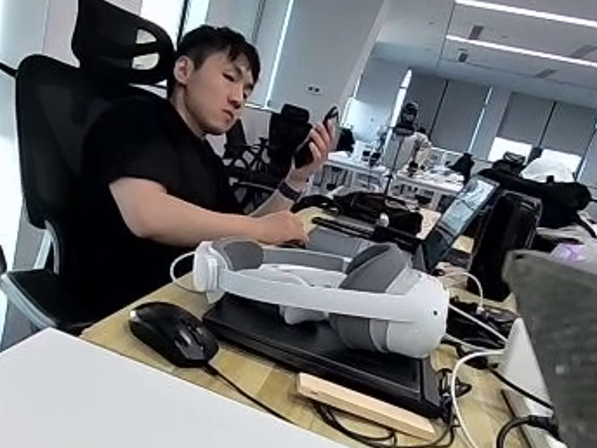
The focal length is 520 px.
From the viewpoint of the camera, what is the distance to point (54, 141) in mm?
954

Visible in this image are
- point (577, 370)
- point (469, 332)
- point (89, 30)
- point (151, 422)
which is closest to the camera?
point (577, 370)

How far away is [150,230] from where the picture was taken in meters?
0.91

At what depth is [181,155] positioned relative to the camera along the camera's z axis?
3.499ft

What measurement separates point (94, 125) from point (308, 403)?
73.9cm

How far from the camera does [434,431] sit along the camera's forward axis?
497 mm

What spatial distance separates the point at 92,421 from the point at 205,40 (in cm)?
92.9

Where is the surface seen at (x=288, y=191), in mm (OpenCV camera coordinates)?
(-25, -77, 1262)

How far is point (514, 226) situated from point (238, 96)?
636mm

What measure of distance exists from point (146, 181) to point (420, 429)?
656 millimetres

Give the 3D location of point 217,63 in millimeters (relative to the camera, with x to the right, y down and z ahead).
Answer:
(-174, -342, 1126)

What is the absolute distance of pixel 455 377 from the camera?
0.62 meters

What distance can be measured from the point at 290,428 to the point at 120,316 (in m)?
0.25

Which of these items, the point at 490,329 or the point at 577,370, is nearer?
the point at 577,370

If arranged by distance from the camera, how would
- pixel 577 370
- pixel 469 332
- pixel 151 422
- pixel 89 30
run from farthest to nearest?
pixel 89 30 > pixel 469 332 > pixel 151 422 > pixel 577 370

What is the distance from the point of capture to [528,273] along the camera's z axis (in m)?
0.09

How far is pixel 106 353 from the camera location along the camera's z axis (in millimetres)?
479

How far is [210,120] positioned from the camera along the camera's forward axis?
45.39 inches

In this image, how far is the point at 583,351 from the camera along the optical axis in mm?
72

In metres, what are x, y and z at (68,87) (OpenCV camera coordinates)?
(-0.446, -0.264, 1.000)

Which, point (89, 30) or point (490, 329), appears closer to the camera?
point (490, 329)

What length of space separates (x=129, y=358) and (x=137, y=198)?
1.556ft
